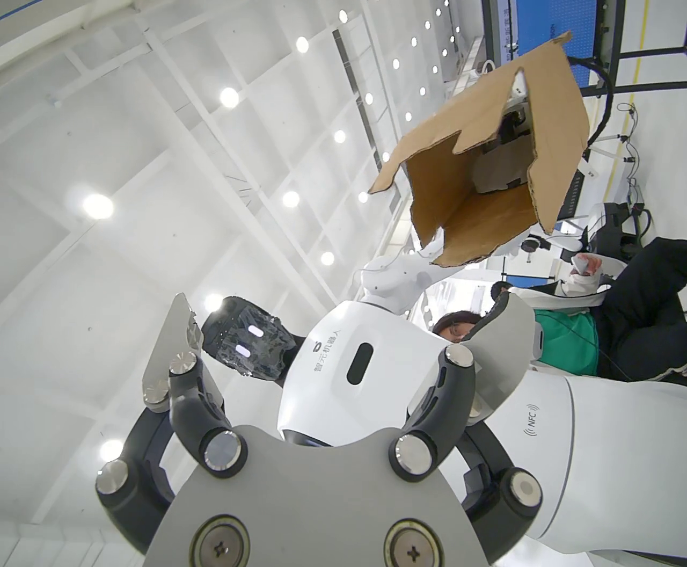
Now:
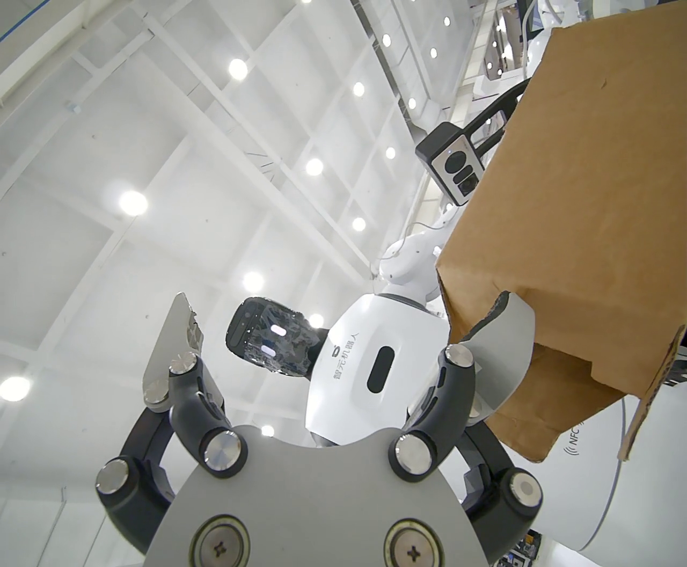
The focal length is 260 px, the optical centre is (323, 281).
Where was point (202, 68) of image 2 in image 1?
[194, 90]
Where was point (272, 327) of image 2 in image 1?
[250, 328]
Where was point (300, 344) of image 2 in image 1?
[276, 346]
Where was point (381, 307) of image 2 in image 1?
[362, 310]
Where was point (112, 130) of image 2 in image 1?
[90, 132]
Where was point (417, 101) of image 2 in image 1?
[390, 155]
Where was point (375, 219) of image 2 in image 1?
[343, 256]
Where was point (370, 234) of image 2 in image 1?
[337, 269]
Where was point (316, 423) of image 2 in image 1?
[294, 418]
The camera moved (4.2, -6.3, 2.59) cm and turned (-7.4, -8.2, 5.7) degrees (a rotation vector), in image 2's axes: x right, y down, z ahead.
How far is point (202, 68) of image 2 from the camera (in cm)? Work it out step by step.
Match in image 1: (194, 90)
Lens distortion: too large to triangulate
Estimated depth ~ 293.5 cm
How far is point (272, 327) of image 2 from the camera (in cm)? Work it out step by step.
Match in image 1: (250, 328)
Lens distortion: small
With the camera's turn undone = (250, 328) rotated by (7.4, 8.2, -5.7) degrees = (293, 298)
Disparity in y = 298 - 327 = -29 px
Pixels from centre = 298 - 281 = 17 px
Depth = (focal length * move down - pixels from centre * move ahead) / disparity = (260 * (-6.3) - 17 * 2.59) / (-29) = (-1638 - 44.03) / (-29) = -1682.03 / (-29) = 58.0 cm
